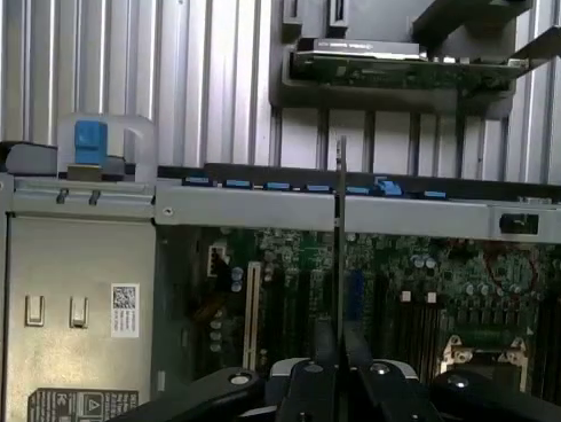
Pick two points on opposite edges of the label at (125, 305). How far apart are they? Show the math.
Actual size ≈ 2.5 cm
Edges: (125, 283), (125, 336)
Size in the image = 336 - 283 = 53 px
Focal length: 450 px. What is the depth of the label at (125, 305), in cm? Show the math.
Distance from the camera = focal length * actual size / size in the image = 450 * 2.5 / 53 = 21.2 cm
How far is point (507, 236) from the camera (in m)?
0.220
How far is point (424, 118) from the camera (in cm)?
38.5
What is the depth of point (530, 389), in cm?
38.5
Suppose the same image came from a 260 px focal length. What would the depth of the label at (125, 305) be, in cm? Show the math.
Distance from the camera = focal length * actual size / size in the image = 260 * 2.5 / 53 = 12.3 cm
